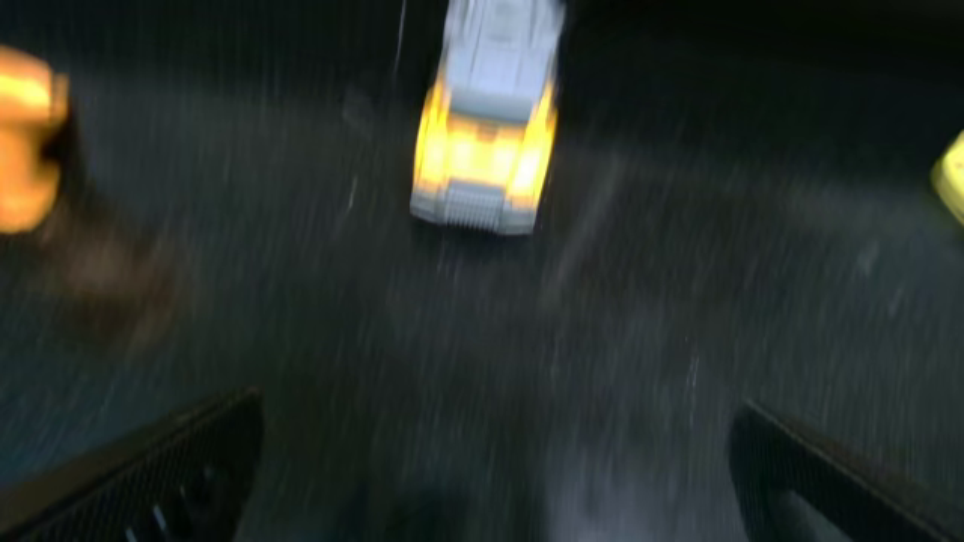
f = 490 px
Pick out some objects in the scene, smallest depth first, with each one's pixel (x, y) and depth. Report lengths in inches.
1. yellow toy car: [487, 128], 7.6 in
2. yellow object: [514, 158], 7.8 in
3. yellow toy car: [948, 176], 10.8 in

